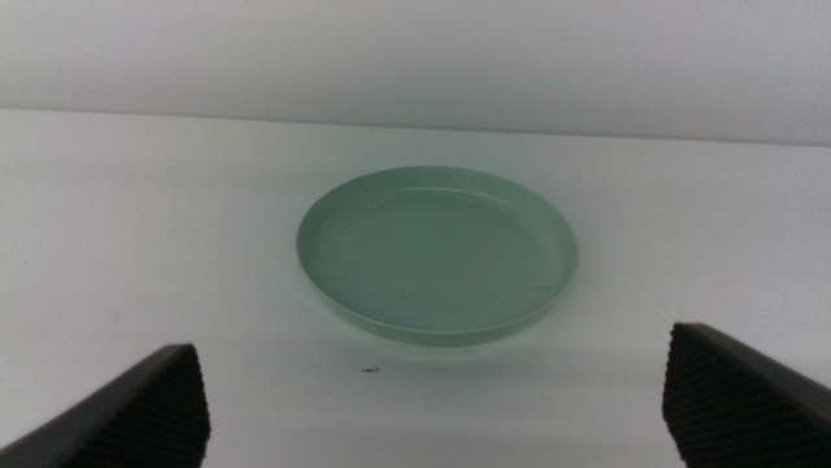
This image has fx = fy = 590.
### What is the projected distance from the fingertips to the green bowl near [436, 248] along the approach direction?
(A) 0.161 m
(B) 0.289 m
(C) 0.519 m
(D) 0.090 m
(B)

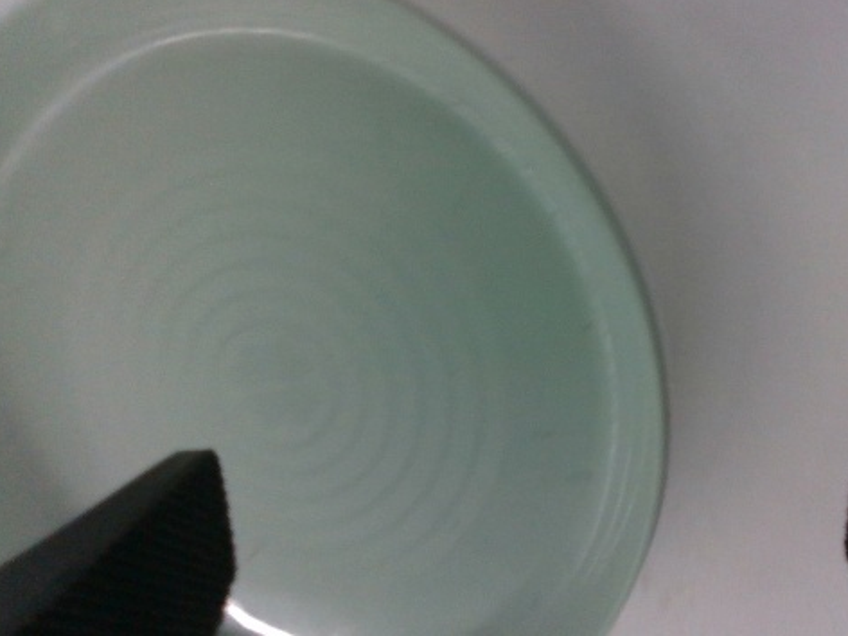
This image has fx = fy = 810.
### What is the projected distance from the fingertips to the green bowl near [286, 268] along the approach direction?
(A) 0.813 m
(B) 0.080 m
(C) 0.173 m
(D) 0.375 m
(B)

